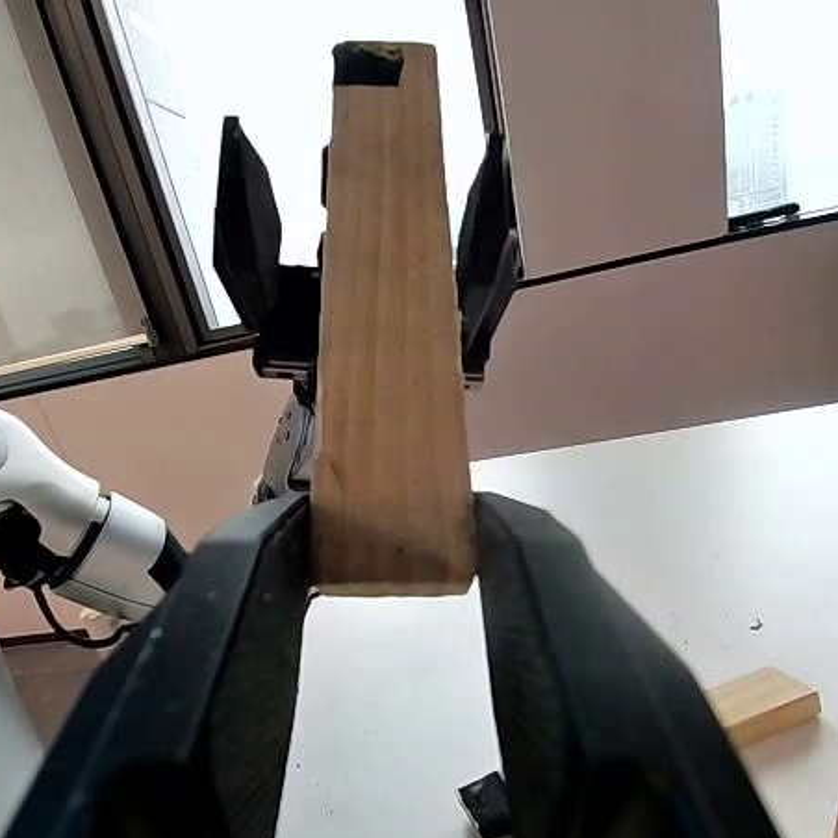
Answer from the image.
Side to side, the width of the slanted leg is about 30mm.
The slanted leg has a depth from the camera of 125mm.
